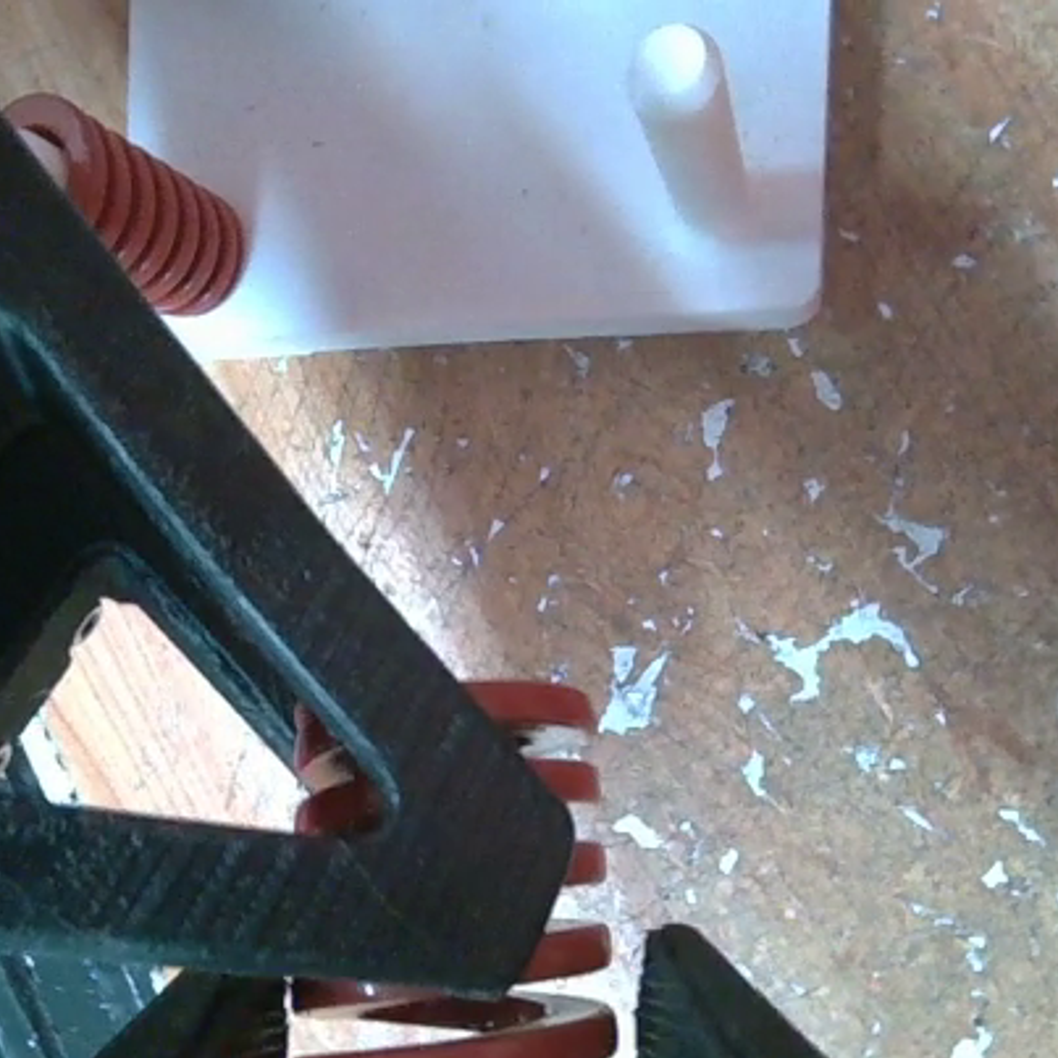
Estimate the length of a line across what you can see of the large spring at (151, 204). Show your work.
Actual span ≈ 5.4 cm
Opposite edges: (73, 102), (223, 298)
Span in pixels = √((223 − 73)² + (298 − 102)²) = 247 px
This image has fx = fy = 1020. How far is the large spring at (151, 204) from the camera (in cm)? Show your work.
Distance = focal length × actual span ÷ span in pixels = 1020 × 5.4 ÷ 247 = 22.3 cm
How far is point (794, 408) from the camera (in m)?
0.208
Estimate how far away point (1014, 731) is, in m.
0.195
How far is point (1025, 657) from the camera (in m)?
0.194
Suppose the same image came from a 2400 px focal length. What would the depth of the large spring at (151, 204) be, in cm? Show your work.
Distance = focal length × actual span ÷ span in pixels = 2400 × 5.4 ÷ 247 = 52.5 cm
